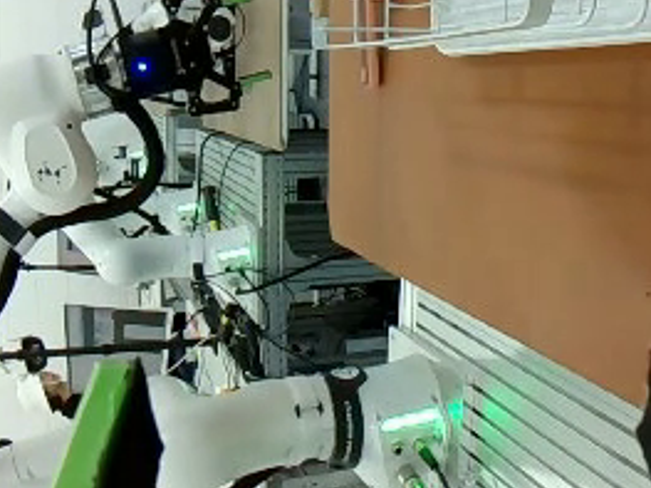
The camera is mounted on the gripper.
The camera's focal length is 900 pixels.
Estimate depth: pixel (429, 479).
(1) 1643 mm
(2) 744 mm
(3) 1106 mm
3
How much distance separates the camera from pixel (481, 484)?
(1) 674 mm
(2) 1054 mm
2
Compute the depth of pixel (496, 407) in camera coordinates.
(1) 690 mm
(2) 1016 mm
2
